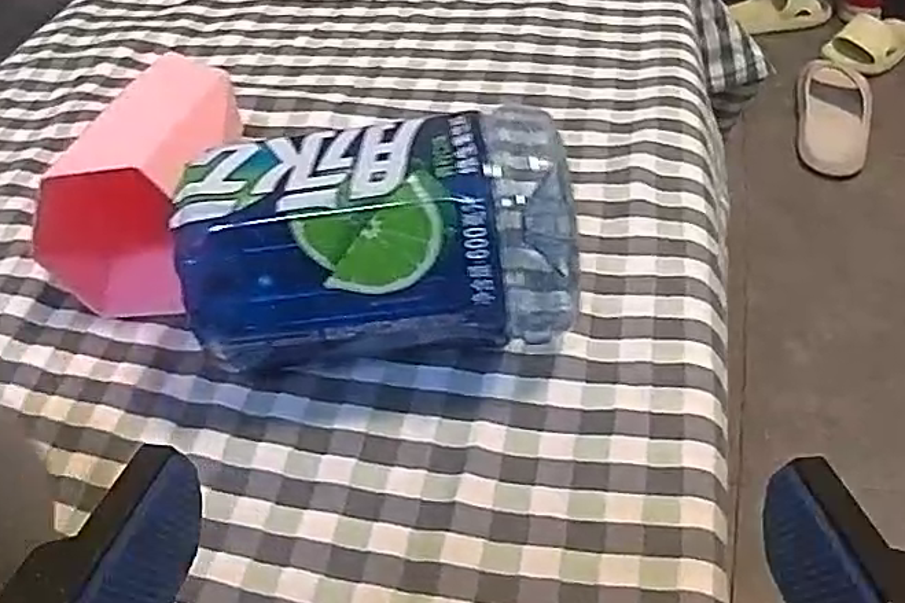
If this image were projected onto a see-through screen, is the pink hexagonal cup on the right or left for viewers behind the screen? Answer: right
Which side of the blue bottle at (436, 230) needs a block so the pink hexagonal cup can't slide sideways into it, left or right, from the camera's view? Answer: left
